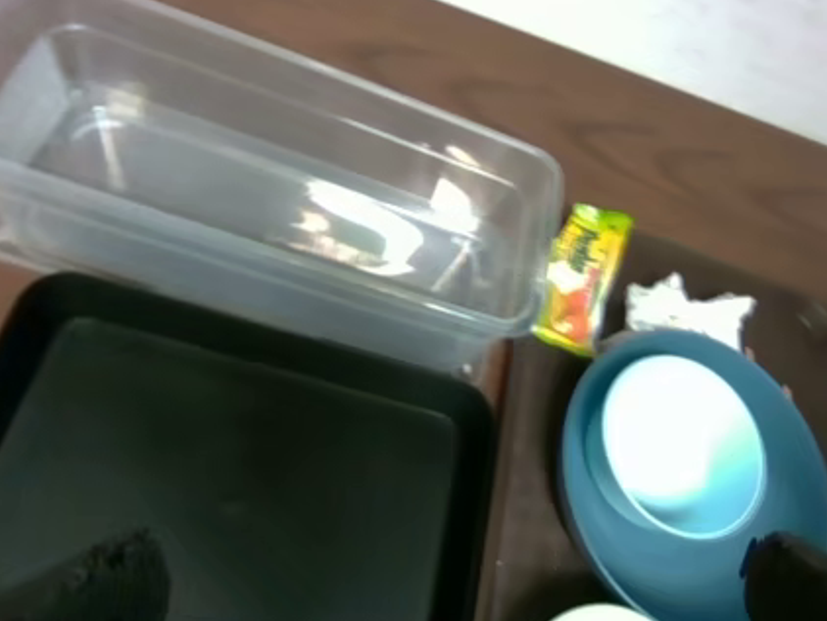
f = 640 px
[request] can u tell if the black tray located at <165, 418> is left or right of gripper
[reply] For the black tray located at <165, 418>, it's left.
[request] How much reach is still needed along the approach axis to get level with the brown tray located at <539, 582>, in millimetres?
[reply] Still 215 mm.
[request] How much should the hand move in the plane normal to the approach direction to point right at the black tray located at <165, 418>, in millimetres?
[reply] Move the gripper 165 mm left and 128 mm down.
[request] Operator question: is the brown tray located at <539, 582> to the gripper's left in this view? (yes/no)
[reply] No.
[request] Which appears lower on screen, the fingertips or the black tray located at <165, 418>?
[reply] In the shot, the fingertips appear lower than the black tray located at <165, 418>.
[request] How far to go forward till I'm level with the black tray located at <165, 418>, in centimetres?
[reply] That'd be 23.5 cm.
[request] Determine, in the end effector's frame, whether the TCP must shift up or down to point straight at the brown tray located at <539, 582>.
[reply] In the gripper's own frame, pointing straight at the brown tray located at <539, 582> requires the gripper to move down.
